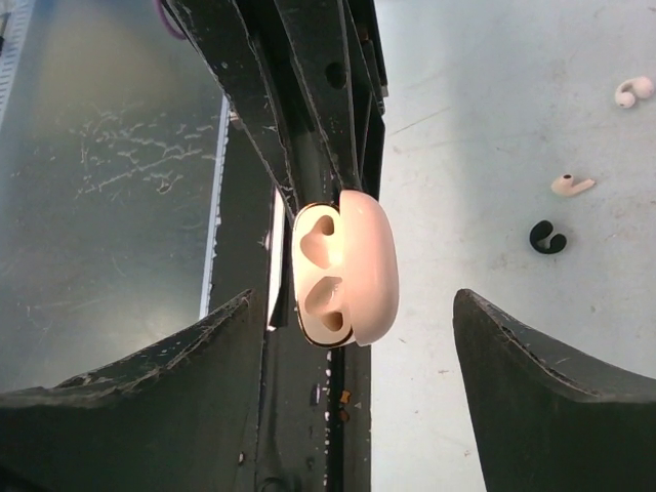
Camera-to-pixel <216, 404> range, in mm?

103 mm or so.

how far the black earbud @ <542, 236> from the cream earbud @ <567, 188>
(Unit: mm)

About 43 mm, straight-line.

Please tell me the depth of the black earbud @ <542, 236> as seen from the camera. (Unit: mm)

Estimated at 324 mm.

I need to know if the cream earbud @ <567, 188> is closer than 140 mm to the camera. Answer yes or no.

no

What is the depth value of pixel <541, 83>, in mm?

About 366 mm from the camera.

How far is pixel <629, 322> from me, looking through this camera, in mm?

Roughly 295 mm from the viewpoint.

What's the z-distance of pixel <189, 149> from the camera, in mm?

Somewhere near 476 mm.

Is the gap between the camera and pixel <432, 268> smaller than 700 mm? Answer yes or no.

yes

